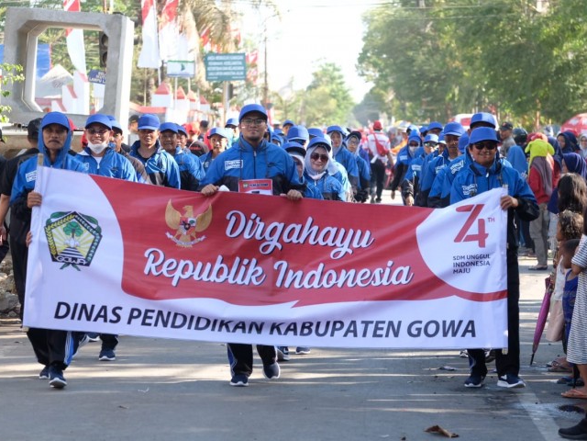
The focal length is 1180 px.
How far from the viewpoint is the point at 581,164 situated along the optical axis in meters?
14.0

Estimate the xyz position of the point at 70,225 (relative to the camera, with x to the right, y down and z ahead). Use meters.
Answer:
(-1.65, 0.04, 8.72)

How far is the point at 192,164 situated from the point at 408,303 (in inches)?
195

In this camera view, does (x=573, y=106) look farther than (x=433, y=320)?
Yes

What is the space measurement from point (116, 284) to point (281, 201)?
136cm

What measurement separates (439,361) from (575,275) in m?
2.31

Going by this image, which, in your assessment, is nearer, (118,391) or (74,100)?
(118,391)

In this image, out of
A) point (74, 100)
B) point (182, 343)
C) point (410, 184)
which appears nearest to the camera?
point (182, 343)

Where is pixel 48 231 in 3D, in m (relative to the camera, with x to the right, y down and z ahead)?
(-1.81, 0.08, 8.72)

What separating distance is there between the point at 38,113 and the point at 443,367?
924 centimetres

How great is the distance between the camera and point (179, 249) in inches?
345

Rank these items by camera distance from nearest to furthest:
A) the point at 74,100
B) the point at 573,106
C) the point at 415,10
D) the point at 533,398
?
the point at 533,398 → the point at 74,100 → the point at 573,106 → the point at 415,10

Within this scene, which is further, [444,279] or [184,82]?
[184,82]

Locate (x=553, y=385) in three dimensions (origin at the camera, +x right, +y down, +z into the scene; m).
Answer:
(2.01, 1.27, 9.12)

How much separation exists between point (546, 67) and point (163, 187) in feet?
120

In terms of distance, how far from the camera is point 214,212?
8803 mm

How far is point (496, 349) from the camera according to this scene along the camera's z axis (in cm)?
874

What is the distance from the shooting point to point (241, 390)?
28.7 feet

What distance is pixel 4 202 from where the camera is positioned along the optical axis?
9946 mm

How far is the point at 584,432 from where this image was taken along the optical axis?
7.19 m

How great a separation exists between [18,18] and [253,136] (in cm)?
954

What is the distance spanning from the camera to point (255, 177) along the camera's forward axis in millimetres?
9218

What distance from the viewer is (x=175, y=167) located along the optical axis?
11.8 meters
